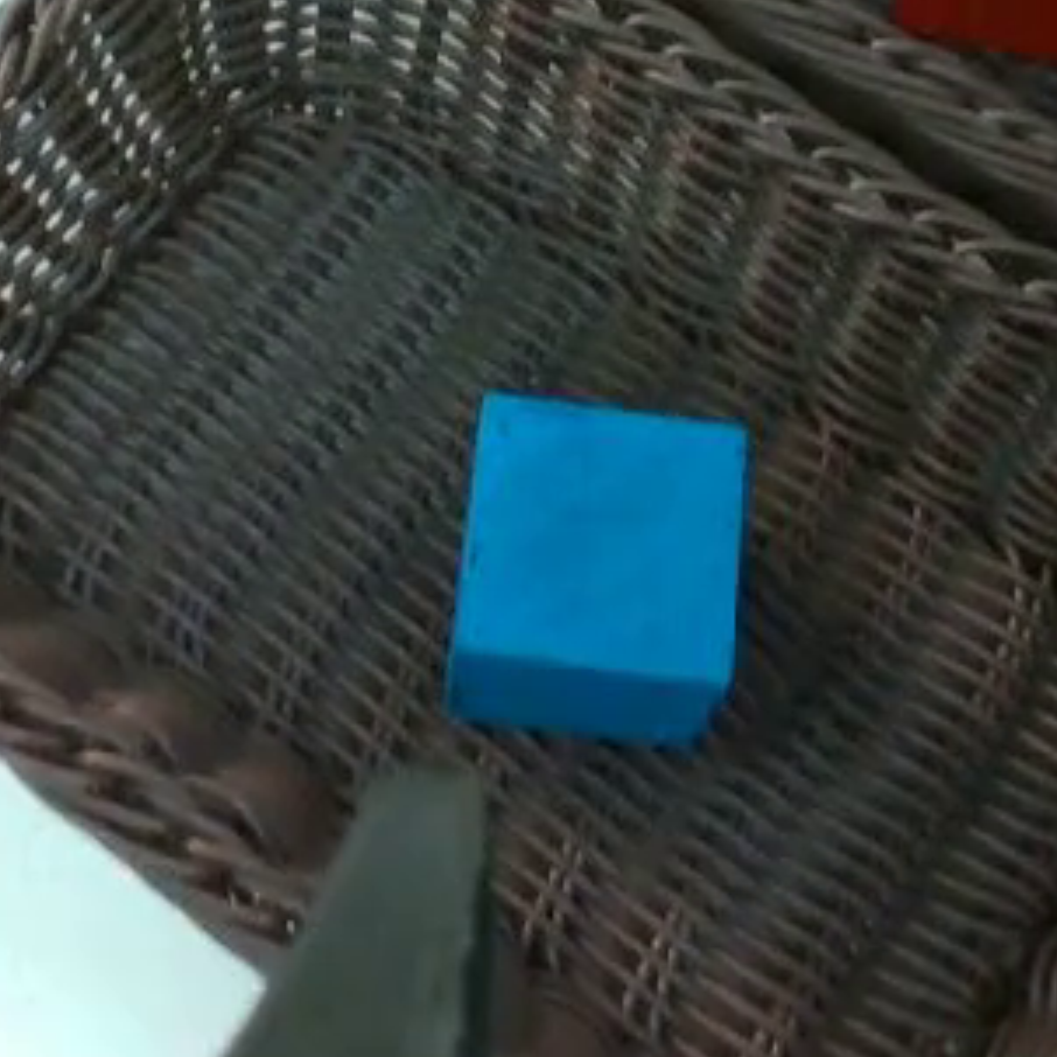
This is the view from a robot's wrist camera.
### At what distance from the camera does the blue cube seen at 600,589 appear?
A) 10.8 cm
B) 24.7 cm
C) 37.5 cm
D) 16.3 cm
C

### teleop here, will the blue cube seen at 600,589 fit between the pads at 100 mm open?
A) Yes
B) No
A

